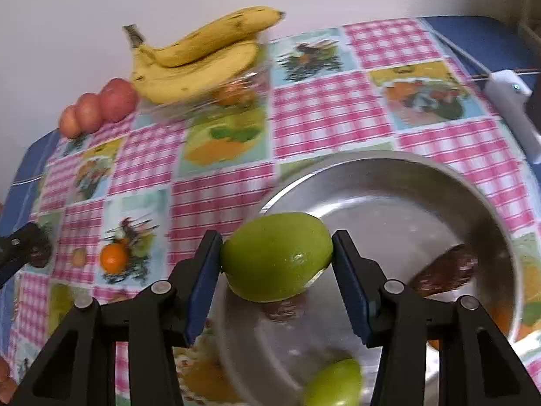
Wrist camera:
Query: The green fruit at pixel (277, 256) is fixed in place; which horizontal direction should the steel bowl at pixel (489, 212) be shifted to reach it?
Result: Left.
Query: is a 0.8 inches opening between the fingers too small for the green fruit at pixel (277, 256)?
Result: Yes.
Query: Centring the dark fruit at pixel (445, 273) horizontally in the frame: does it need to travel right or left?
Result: Left.
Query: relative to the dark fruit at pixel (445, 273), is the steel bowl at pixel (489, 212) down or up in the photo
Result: Up.
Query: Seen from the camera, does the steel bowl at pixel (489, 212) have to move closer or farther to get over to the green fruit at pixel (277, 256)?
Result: Closer.
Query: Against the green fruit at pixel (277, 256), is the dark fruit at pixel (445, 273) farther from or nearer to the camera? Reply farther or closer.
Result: Farther.
